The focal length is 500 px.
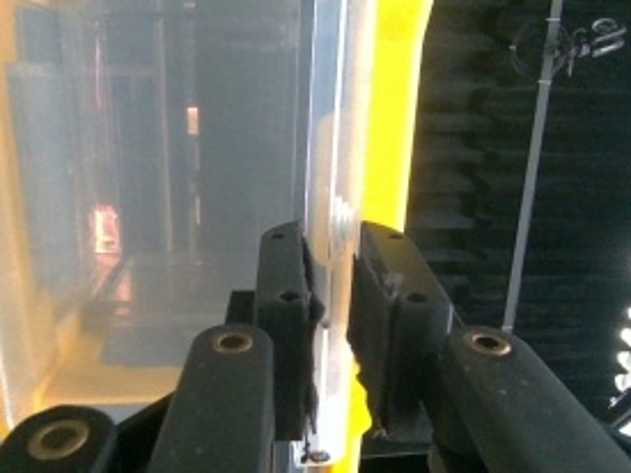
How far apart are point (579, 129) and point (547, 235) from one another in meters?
0.464

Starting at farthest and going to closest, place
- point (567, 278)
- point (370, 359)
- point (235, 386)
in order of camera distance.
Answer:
1. point (567, 278)
2. point (370, 359)
3. point (235, 386)

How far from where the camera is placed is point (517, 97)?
6.810 feet

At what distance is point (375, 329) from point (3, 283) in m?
0.085

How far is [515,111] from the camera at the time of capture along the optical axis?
2081mm

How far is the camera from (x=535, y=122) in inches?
82.92

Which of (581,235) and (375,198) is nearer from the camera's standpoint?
(375,198)

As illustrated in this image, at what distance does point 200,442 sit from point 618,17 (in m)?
2.542

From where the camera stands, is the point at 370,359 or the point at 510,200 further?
the point at 510,200

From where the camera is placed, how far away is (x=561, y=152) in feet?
7.155

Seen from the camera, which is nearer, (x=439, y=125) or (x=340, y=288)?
(x=340, y=288)

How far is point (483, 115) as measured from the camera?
2.072m

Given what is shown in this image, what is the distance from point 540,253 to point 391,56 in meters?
2.405

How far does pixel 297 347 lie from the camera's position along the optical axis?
0.082m

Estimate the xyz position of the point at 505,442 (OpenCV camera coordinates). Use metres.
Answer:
(0.022, 0.024, 0.059)

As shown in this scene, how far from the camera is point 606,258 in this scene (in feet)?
7.832

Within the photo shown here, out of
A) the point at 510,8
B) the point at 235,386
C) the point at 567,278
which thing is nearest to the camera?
the point at 235,386

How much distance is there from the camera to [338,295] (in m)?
0.097

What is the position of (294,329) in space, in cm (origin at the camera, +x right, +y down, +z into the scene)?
(-0.4, 1.5, 8.2)

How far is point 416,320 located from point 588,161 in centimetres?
246.2

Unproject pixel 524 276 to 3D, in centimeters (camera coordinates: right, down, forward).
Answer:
(93.1, 18.0, 229.6)

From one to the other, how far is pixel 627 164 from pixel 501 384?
8.572 feet

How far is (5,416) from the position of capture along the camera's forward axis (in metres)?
0.130
